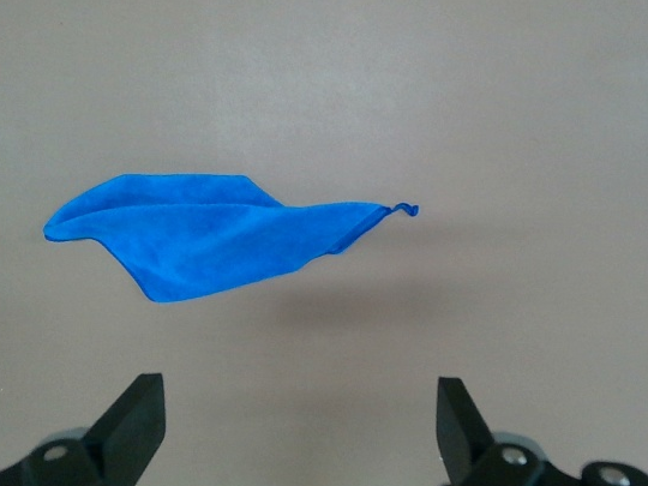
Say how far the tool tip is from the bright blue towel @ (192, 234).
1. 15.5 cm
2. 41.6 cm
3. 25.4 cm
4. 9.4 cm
2
